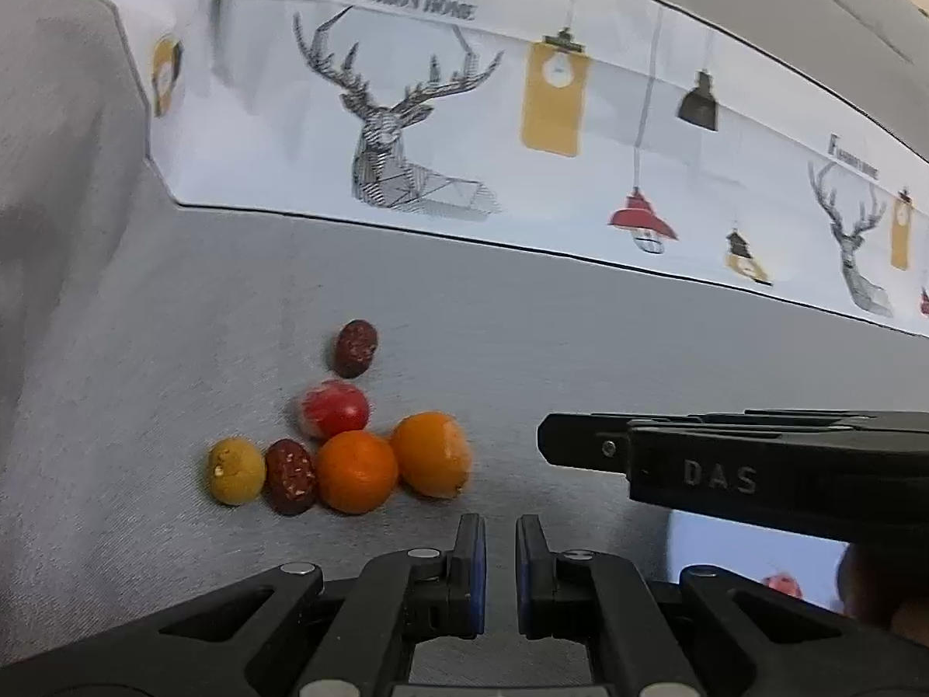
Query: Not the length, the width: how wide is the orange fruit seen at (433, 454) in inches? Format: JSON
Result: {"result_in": 1.3}
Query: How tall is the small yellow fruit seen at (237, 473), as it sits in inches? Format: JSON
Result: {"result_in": 0.9}
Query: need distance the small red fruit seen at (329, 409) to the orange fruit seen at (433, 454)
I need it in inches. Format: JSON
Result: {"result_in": 2.0}
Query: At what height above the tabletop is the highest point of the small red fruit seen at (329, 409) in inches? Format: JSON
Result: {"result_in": 0.9}
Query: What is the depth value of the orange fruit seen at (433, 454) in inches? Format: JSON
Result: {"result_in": 10.1}
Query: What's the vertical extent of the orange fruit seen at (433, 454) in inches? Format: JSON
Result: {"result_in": 1.1}
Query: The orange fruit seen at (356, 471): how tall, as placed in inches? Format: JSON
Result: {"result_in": 1.0}
